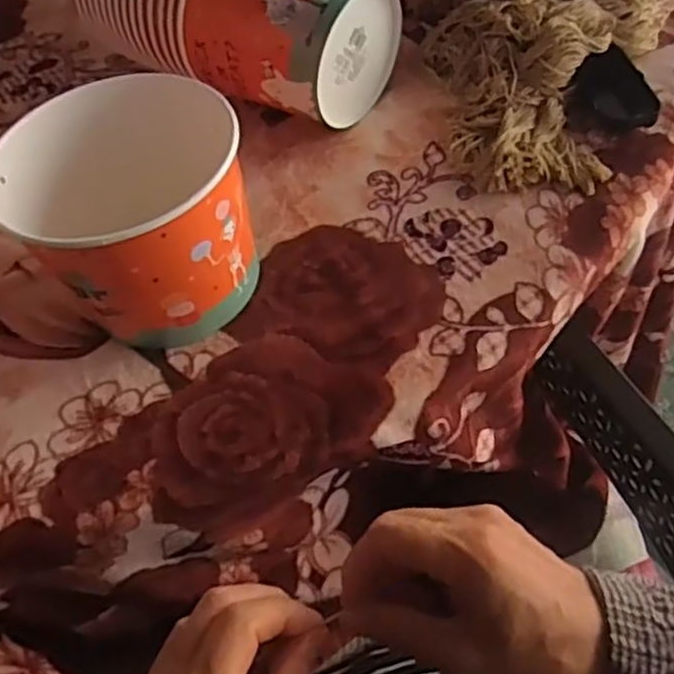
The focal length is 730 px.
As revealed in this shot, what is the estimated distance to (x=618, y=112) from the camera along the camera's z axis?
23.83 inches

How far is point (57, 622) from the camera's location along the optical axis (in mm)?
590

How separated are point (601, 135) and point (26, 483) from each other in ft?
1.70

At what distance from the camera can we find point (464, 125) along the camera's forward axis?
2.072 feet

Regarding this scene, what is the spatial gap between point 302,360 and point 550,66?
342 mm

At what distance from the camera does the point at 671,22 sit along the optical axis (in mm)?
684

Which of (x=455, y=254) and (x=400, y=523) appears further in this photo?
(x=455, y=254)

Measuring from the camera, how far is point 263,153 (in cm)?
66.6

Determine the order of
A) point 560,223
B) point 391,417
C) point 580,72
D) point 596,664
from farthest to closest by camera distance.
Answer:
point 580,72 → point 560,223 → point 391,417 → point 596,664

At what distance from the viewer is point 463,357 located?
20.25 inches

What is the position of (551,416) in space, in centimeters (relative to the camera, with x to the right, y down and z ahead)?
(19.7, 7.3, 66.6)

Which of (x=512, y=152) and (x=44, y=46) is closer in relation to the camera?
(x=512, y=152)

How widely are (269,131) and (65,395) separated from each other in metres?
0.30

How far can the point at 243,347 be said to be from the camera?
21.52 inches

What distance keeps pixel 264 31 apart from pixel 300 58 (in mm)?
39

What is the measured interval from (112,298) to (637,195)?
0.41 meters

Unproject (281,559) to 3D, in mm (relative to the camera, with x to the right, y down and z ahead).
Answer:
(-40, 168, 588)

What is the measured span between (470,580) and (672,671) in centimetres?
9.3

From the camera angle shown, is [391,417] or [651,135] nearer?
[391,417]

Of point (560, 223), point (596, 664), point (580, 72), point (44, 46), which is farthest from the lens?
point (44, 46)

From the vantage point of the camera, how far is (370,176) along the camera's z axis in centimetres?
62.6

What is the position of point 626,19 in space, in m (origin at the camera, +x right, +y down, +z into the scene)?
(0.275, -0.302, 0.650)

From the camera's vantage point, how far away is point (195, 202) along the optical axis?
0.46 m
